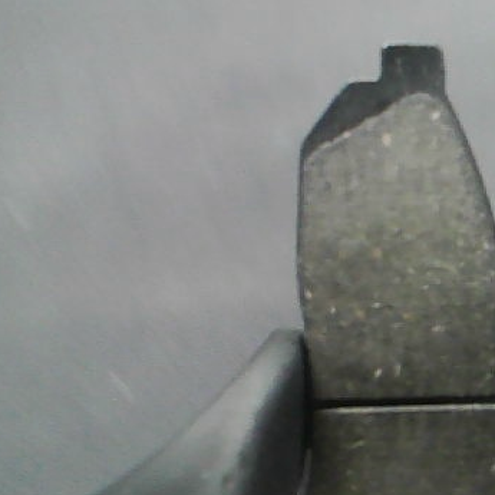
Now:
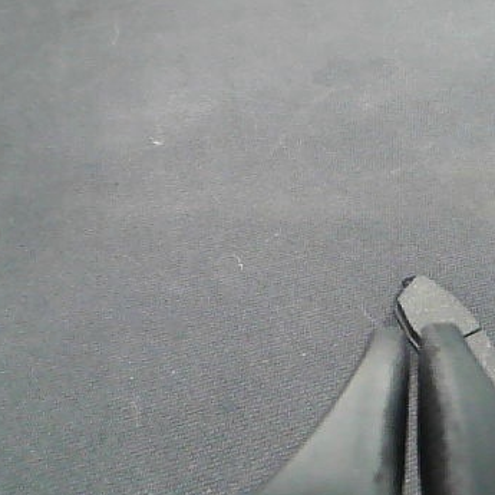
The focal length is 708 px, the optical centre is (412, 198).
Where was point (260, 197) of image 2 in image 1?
[150, 283]
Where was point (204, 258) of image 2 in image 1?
[80, 383]
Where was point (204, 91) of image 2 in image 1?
[78, 129]
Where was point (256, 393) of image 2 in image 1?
out of view
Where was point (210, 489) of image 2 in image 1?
out of view
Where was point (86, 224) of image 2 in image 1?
out of view
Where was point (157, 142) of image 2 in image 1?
[18, 211]
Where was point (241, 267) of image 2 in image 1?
[128, 392]
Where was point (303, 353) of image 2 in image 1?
out of view
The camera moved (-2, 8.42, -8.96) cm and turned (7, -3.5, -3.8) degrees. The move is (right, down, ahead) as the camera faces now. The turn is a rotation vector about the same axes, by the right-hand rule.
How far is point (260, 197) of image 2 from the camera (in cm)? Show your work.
Match in image 1: (150, 283)
Lens distortion: small
Without the rotation = (150, 283) rotated by (-7, 3.5, 3.8) degrees = (185, 353)
Parallax in y = 353 - 197 = 156 px
Pixels from centre = 353 - 198 = 155 px
Depth = (focal length * move down - pixels from centre * move ahead) / parallax = (708 * 8.42 - 155 * (-8.96)) / 156 = (5961.36 - (-1388.8)) / 156 = 7350.16 / 156 = 47.1 cm
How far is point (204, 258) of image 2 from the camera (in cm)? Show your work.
Match in image 1: (80, 383)
Lens distortion: small
Without the rotation = (80, 383) rotated by (-7, 3.5, 3.8) degrees = (106, 451)
Parallax in y = 451 - 258 = 193 px
Pixels from centre = 451 - 198 = 253 px
Depth = (focal length * move down - pixels from centre * move ahead) / parallax = (708 * 8.42 - 253 * (-8.96)) / 193 = (5961.36 - (-2266.88)) / 193 = 8228.24 / 193 = 42.6 cm
